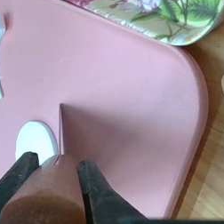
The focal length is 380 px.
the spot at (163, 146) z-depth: 216 millimetres
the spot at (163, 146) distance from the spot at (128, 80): 47 millimetres
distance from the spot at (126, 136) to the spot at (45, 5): 132 millimetres
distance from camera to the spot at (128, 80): 235 millimetres
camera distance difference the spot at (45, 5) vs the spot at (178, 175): 103 millimetres
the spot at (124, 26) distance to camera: 233 millimetres
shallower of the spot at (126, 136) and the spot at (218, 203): The spot at (218, 203)
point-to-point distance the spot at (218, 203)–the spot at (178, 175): 23 millimetres
